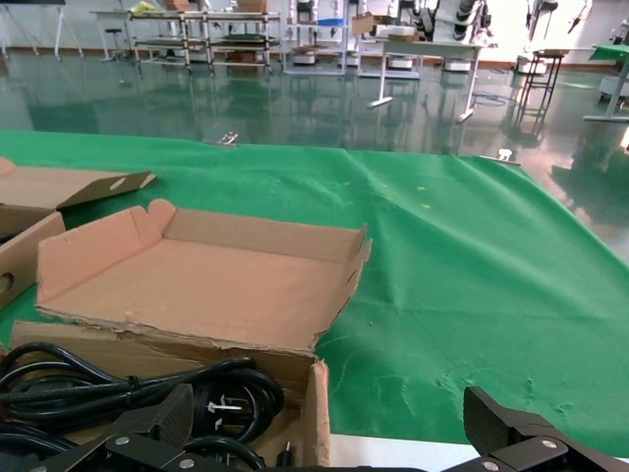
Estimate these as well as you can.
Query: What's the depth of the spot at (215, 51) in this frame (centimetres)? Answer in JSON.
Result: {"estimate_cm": 466}
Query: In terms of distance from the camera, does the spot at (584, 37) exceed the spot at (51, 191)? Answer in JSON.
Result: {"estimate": true}
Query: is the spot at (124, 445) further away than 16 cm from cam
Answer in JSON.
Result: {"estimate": false}
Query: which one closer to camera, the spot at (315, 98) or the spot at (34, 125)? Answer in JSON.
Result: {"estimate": "spot at (34, 125)"}
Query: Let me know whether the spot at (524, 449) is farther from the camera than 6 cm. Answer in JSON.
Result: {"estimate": true}
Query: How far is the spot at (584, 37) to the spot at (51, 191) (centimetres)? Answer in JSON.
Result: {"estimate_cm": 521}
